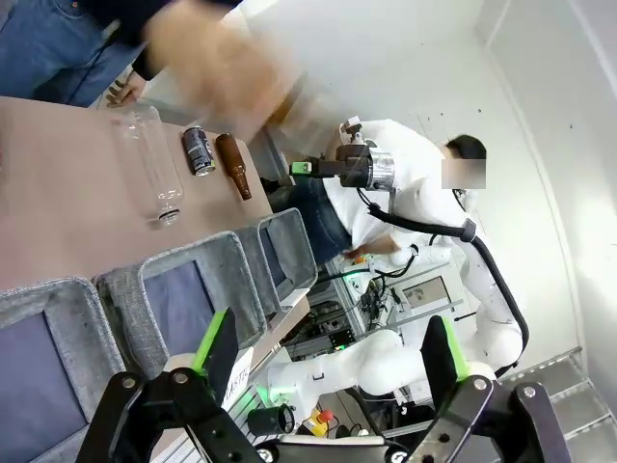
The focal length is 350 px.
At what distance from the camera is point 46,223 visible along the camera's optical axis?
1.479 feet

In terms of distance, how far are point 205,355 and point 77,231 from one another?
0.532 m

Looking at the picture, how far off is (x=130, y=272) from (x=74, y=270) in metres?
0.111

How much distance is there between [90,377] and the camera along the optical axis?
37.9 cm

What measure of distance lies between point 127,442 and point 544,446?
11.5 cm

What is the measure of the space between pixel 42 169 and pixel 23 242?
0.516 ft

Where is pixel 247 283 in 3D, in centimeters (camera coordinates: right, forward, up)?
(-12.5, 80.4, -10.3)

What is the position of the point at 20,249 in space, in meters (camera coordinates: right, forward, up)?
(-0.396, 0.383, -0.015)

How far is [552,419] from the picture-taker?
0.072 metres

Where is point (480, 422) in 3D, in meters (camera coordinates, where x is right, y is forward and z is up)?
(0.055, 0.088, -0.057)

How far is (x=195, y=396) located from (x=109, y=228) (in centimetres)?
61.1

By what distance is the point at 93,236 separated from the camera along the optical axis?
54.5 centimetres

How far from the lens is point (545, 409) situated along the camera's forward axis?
0.076 m

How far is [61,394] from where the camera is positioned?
340 millimetres

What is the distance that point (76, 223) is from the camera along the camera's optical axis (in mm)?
518

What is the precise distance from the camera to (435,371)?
12.5cm

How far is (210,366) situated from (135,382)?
2.9 centimetres

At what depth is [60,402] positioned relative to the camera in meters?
0.332
